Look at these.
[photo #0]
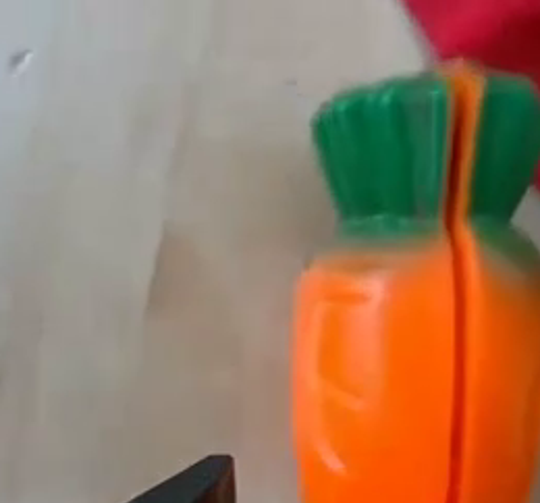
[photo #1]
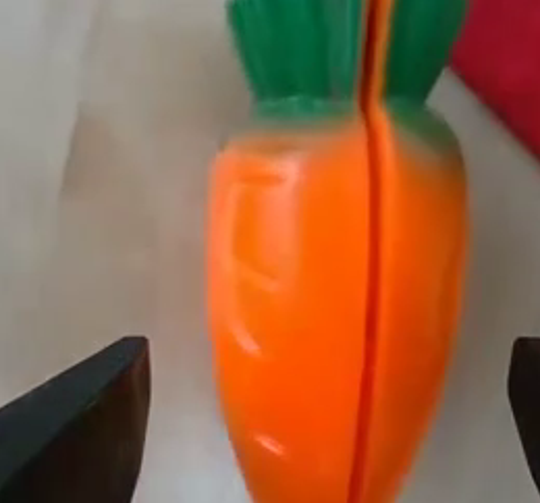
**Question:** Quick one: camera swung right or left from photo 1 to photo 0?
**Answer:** left

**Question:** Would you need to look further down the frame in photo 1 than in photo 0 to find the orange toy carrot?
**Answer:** no

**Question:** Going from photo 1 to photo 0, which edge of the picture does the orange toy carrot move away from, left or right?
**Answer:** left

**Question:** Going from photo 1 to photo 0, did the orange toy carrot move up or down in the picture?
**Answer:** down

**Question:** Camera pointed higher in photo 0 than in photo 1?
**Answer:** yes

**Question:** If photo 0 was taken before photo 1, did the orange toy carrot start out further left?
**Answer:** no

